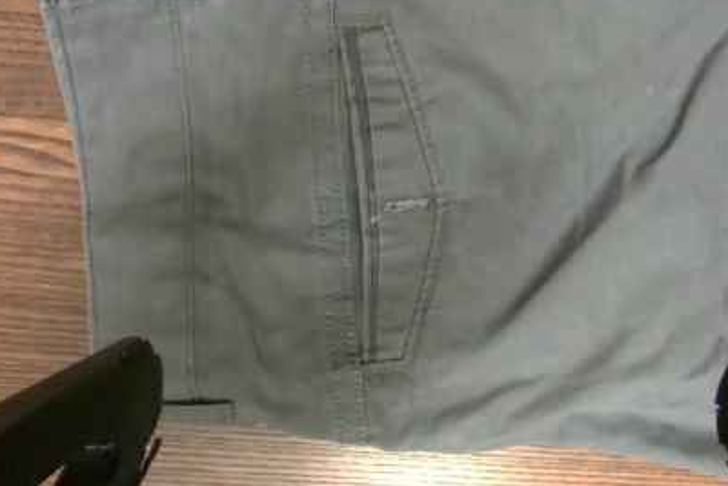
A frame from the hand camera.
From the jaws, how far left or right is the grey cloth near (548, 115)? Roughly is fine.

Right 43 mm.

